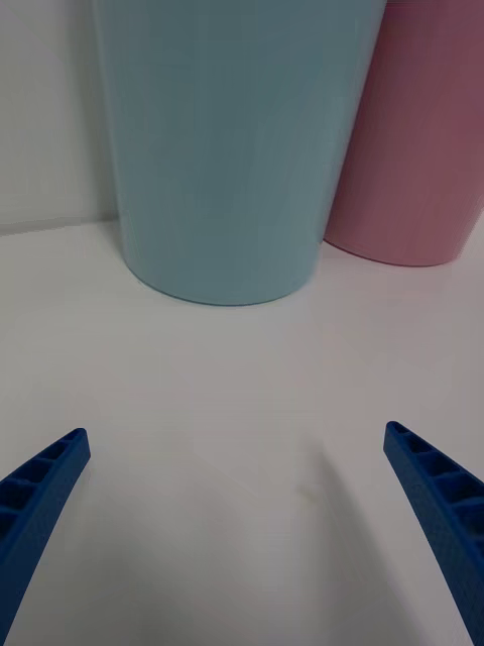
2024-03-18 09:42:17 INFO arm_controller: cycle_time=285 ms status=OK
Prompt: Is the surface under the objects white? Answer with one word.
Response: Yes

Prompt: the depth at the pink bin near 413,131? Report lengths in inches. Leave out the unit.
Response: 10.4

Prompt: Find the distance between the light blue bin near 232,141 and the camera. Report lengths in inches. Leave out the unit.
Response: 7.6

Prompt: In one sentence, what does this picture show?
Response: It shows the lower parts of two rounded containers standing on a white surface, with a pair of gripper fingers in the foreground.

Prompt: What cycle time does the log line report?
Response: 285 ms

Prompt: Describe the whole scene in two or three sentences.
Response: Two smooth, tapered containers, one light blue and one pink, stand on a plain white surface near a pale wall. Their tops are out of view. Two dark blue gripper fingers reach in from the lower left and lower right, and the surface between them is empty apart from soft shadows and a faint mark.

